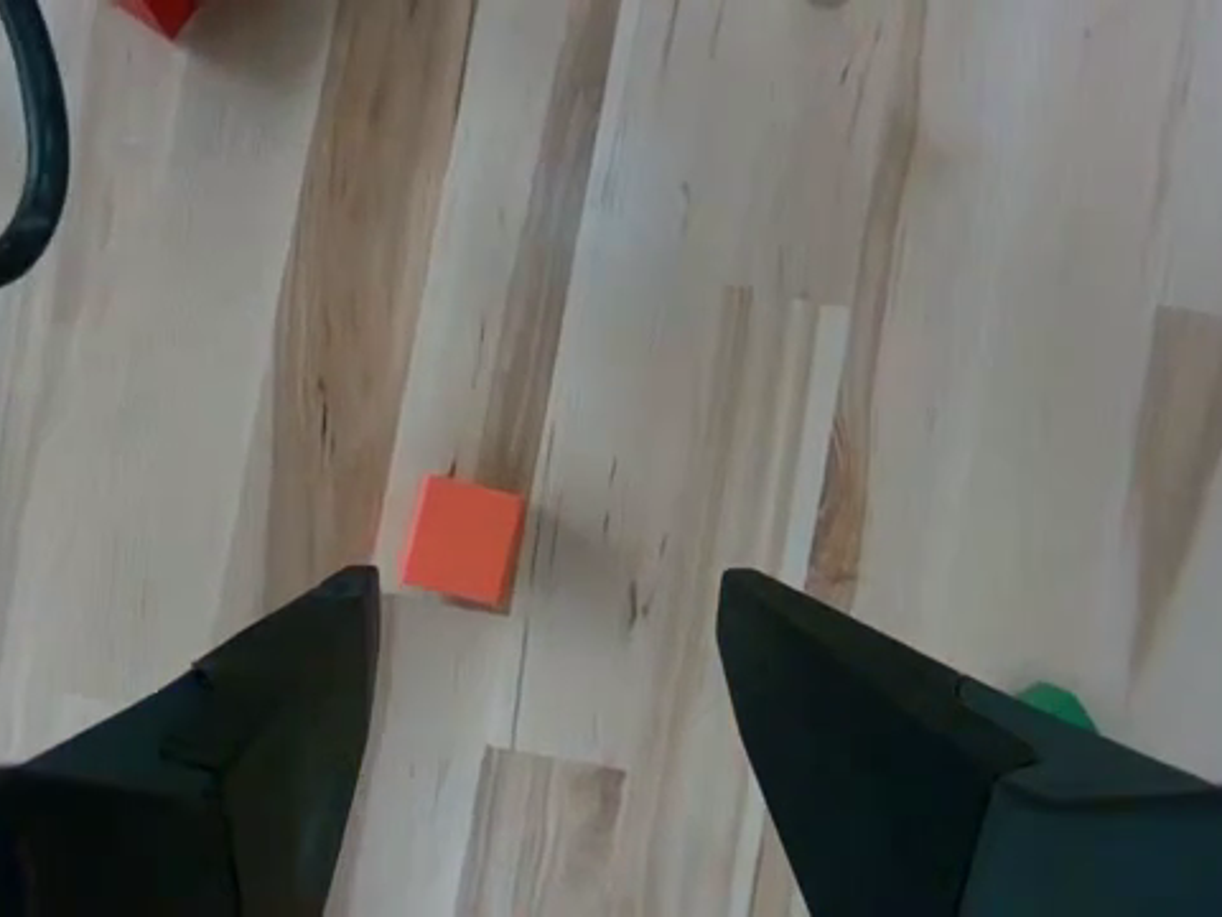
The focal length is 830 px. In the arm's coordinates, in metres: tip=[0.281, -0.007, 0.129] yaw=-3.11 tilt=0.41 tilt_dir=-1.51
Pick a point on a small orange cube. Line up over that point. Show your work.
Small orange cube: at (462, 541)
Spot straight below the gripper: (531, 558)
Error right in the picture ≈ -0.020 m
Error up in the picture ≈ 0.007 m
Picture right, in the arm's axes = (cos(yaw), sin(yaw)) = (cos(-3.11), sin(-3.11)) = (-1.000, -0.032)
Picture up, in the arm's axes = (-sin(yaw), cos(yaw)) = (0.032, -1.000)
Move = error right * picture right + error up * picture up = -0.020 * (-1.000, -0.032) + 0.007 * (0.032, -1.000) = (0.020, -0.006) m
Target = tip + move = (0.281, -0.007) + (0.020, -0.006) = (0.301, -0.013) m
Distance to move = sqrt(0.020^2 + (-0.006)^2) = 0.021 m
Lined up to begin with (within 0.02 m)? 0.021 >= 0.02, so no
